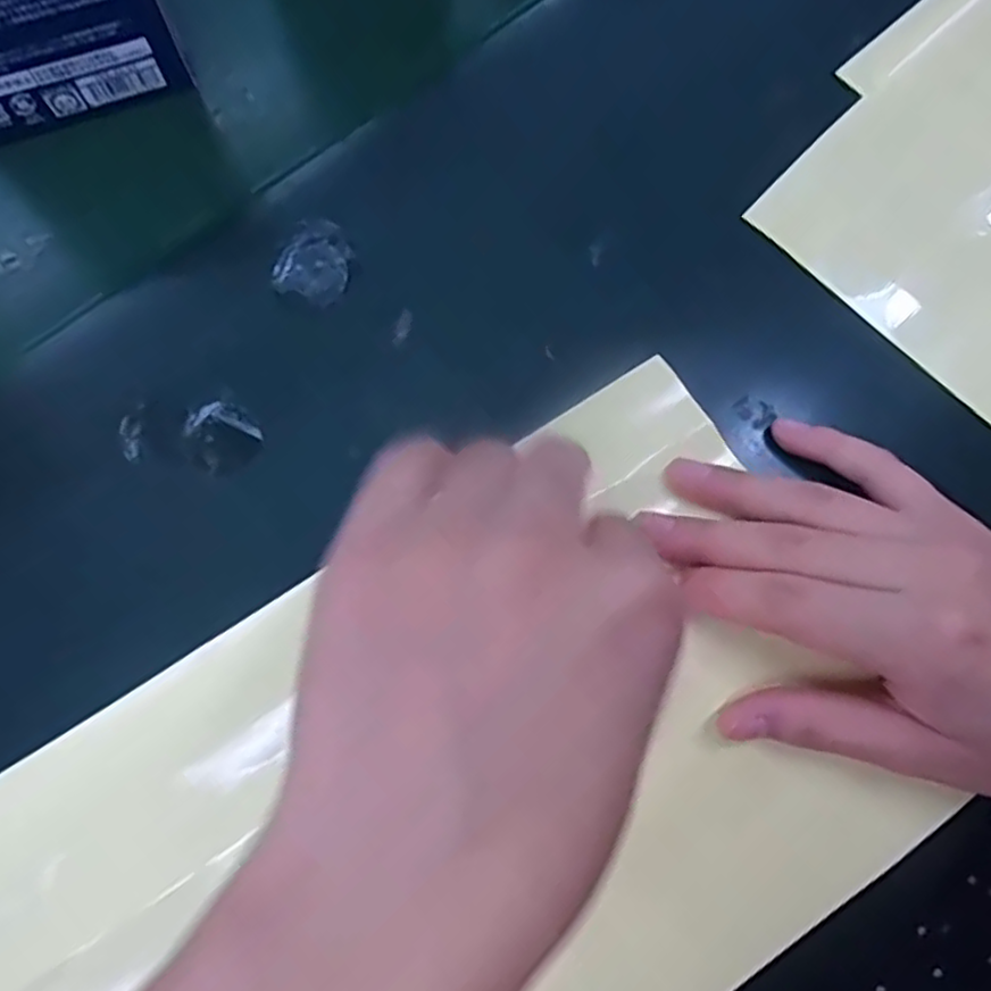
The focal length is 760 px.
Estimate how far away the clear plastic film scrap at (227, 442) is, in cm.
24.9
